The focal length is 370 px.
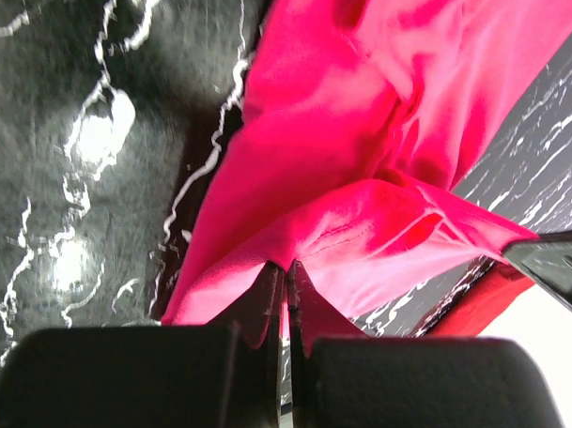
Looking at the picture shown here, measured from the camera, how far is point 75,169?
14.6 centimetres

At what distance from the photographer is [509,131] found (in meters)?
0.290

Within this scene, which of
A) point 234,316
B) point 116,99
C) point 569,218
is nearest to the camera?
point 234,316

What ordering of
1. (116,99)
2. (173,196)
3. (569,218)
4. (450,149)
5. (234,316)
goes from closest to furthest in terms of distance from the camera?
(234,316) → (116,99) → (173,196) → (450,149) → (569,218)

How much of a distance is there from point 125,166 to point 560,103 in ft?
1.111

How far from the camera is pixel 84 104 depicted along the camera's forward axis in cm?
13.1

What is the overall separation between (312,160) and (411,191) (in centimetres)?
6.2

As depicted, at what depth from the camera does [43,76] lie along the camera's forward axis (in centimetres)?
12.0

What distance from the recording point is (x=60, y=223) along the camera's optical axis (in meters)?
0.158

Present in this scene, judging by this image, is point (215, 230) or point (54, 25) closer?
point (54, 25)

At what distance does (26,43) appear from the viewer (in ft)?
0.370

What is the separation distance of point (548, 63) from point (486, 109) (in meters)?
0.071

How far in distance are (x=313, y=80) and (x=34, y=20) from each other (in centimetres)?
10.2

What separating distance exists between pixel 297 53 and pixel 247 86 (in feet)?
0.081

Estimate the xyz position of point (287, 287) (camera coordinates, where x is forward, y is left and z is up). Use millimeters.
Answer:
(108, -1, -22)

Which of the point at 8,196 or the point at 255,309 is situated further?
the point at 8,196

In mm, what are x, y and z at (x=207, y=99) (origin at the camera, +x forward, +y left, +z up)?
(152, 33, 47)

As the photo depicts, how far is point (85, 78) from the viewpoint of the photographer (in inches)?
4.96

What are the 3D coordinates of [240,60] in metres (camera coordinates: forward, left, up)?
(0.148, 0.018, 0.062)

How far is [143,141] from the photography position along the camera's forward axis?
0.151 meters

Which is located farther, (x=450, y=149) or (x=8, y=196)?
(x=450, y=149)

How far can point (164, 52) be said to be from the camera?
0.435 ft

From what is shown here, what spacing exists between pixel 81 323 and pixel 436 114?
0.236 m
